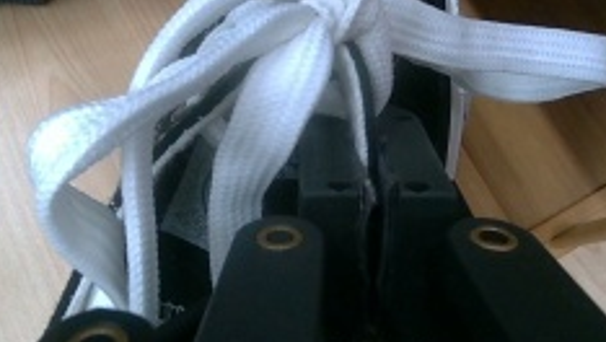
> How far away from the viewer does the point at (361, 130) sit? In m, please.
0.104 m
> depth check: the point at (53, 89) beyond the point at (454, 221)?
yes
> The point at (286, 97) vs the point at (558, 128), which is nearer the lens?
the point at (286, 97)
